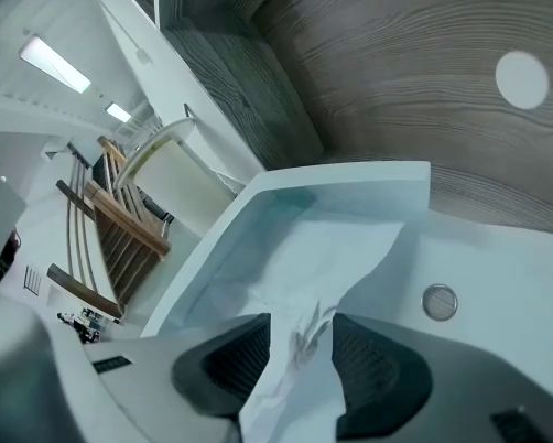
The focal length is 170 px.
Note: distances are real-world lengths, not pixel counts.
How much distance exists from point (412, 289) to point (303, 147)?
11.50 inches

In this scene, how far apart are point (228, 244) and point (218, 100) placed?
0.206 metres

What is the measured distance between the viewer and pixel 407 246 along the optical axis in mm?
121

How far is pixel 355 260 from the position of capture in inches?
5.07

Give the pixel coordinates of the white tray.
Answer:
[514, 276]

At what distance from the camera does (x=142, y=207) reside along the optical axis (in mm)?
2461

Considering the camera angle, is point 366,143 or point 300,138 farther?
point 300,138

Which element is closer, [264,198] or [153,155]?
[264,198]

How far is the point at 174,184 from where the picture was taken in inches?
28.81

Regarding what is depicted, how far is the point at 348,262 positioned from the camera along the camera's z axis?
0.427ft

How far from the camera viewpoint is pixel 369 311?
11.5 cm

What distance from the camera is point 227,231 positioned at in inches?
7.89

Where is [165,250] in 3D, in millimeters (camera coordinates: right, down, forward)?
(-1455, 362, 1986)

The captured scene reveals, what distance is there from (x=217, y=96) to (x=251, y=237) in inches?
8.31

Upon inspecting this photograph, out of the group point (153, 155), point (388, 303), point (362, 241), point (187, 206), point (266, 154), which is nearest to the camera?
point (388, 303)

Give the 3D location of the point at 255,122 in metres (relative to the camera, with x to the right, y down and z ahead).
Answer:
(-0.037, -0.159, 0.250)

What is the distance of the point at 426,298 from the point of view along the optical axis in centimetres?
9.0

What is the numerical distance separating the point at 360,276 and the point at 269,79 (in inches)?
12.23
